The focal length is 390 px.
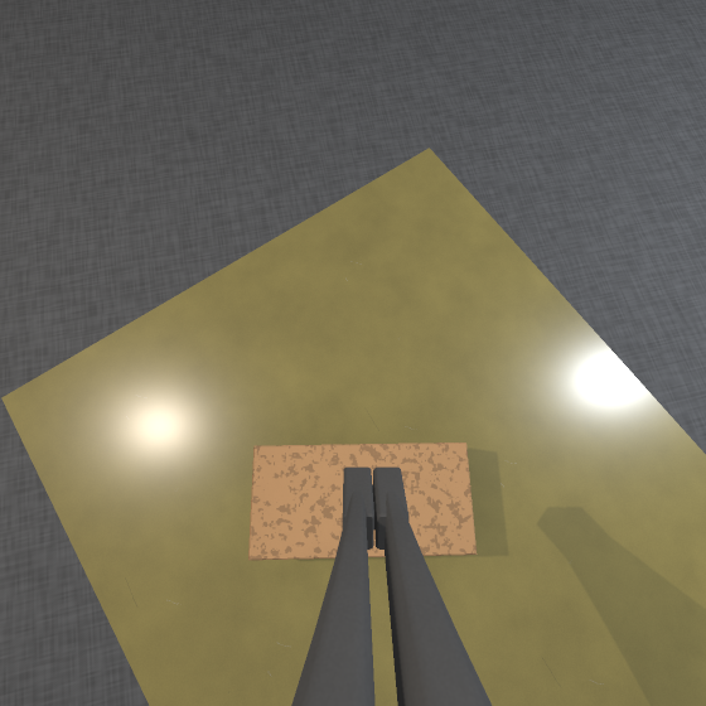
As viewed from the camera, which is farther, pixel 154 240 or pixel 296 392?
pixel 154 240

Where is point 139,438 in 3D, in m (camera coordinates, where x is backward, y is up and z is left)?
(-0.268, -0.058, 0.146)

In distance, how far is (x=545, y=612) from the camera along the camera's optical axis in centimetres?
24.6

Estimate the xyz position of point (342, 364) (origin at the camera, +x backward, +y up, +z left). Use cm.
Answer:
(-28.6, -0.9, 0.8)

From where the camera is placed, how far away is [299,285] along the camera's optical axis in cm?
30.2

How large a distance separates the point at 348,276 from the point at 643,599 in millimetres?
291

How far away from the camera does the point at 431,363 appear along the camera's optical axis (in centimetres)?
28.8

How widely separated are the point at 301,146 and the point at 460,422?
262mm

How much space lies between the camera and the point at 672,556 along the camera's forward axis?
0.842 feet

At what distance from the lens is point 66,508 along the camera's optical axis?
25.5 centimetres

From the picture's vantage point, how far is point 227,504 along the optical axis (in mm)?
258

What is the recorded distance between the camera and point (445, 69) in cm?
36.4

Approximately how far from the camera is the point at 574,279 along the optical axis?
30.9cm

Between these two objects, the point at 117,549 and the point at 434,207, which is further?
the point at 434,207

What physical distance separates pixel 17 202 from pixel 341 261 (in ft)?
0.868

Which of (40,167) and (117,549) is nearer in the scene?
(117,549)

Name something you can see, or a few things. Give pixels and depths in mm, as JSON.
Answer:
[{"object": "box", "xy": [314, 497], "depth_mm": 223}]

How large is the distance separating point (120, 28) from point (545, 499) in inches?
21.28
